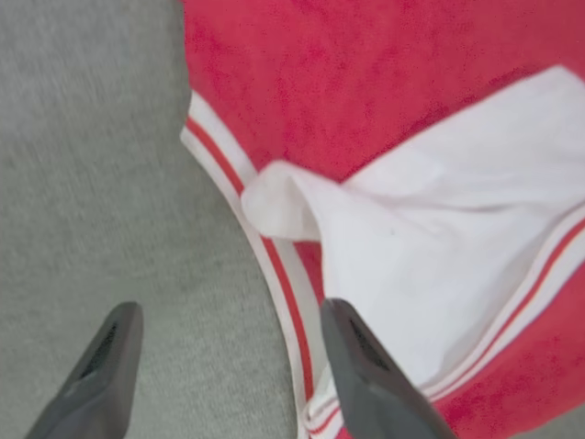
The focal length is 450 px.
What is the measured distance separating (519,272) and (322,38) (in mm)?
122

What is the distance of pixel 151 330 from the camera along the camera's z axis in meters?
0.171

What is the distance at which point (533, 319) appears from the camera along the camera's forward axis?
0.670ft

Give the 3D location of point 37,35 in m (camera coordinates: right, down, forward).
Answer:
(-0.097, -0.070, 0.162)

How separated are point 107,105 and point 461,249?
0.147m

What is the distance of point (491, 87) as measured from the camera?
0.609 ft

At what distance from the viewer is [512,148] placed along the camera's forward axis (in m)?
0.187

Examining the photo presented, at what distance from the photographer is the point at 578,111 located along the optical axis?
191mm

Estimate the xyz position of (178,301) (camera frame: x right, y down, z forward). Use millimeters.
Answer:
(-45, 32, 172)

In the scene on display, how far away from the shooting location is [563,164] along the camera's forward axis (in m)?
0.193

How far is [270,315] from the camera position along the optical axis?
177mm

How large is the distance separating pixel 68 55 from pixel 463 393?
21.7cm

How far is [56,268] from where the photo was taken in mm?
165

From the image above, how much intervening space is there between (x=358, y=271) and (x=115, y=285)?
93 mm

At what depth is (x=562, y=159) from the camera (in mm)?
192

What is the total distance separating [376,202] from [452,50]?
2.54 inches

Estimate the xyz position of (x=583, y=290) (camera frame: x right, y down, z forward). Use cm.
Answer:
(12.4, 3.1, 20.7)

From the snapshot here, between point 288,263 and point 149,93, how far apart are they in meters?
0.083
